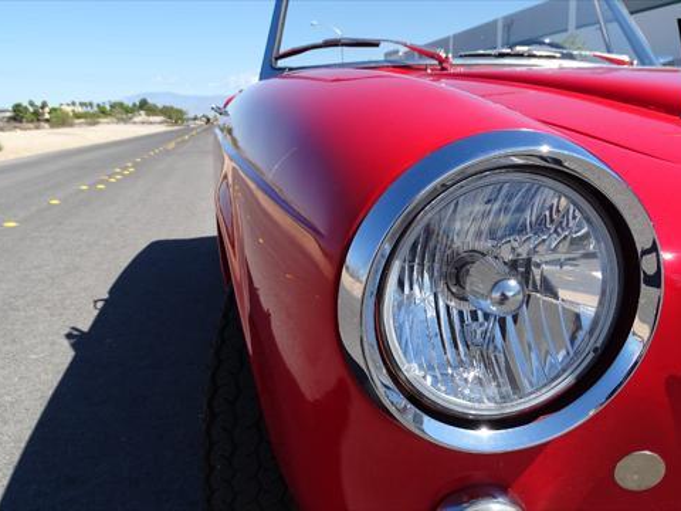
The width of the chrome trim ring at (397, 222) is 9 inches.
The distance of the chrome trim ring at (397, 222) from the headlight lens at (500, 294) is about 4 inches.
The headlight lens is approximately 7 inches in width.
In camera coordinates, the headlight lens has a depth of 23 inches.
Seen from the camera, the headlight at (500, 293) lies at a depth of 23 inches.
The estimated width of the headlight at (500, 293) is 9 inches.
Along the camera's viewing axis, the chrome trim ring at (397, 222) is 22 inches out.
